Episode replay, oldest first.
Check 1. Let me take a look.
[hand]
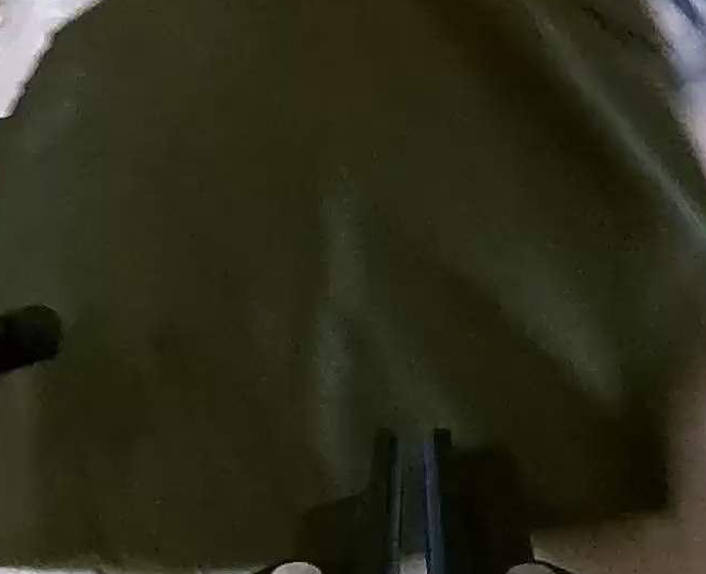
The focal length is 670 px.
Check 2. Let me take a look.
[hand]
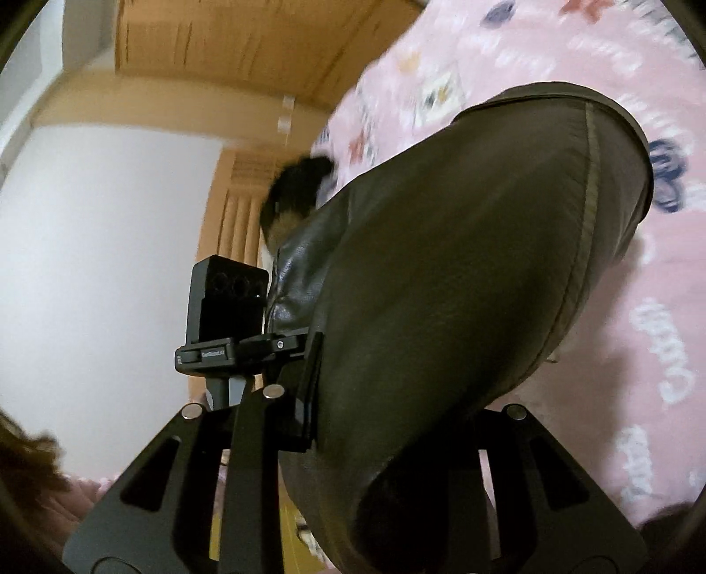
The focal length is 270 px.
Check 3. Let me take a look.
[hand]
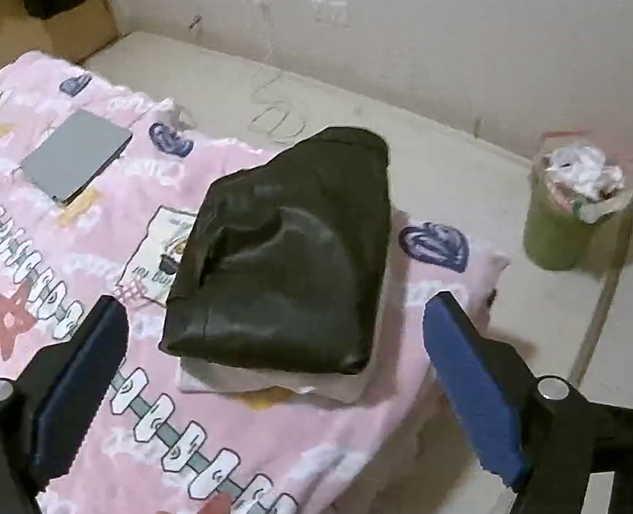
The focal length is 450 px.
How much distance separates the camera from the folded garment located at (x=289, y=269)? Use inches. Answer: Somewhere near 22.3 inches.
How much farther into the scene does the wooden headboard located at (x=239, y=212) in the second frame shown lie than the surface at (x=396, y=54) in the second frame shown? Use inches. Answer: Roughly 21.6 inches.
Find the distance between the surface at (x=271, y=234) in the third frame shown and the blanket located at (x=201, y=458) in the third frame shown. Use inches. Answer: Close to 12.8 inches.
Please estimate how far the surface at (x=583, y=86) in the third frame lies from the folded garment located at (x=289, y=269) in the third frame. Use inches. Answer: Just about 43.9 inches.
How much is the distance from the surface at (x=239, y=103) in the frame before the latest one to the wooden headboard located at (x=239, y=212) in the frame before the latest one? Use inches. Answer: roughly 35.8 inches
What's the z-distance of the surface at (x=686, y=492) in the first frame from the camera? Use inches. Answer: 6.5 inches or so.
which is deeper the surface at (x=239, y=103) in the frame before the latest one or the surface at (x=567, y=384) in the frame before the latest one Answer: The surface at (x=239, y=103) in the frame before the latest one is the farther one.
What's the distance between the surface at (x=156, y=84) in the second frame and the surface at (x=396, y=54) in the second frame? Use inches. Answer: About 65.0 inches, straight-line.
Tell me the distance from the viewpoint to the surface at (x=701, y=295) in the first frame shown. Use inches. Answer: It's 6.7 inches away.
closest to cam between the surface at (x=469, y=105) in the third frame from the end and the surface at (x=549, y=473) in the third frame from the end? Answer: Looks like the surface at (x=549, y=473) in the third frame from the end.
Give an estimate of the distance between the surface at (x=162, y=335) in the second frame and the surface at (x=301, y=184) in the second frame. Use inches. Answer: Approximately 36.0 inches.
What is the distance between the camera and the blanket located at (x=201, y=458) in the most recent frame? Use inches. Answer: The camera is 22.0 inches from the blanket located at (x=201, y=458) in the most recent frame.
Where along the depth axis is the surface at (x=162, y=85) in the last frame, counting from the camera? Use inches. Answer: Roughly 79.6 inches.
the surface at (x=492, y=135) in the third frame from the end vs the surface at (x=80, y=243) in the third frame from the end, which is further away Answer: My answer is the surface at (x=80, y=243) in the third frame from the end.
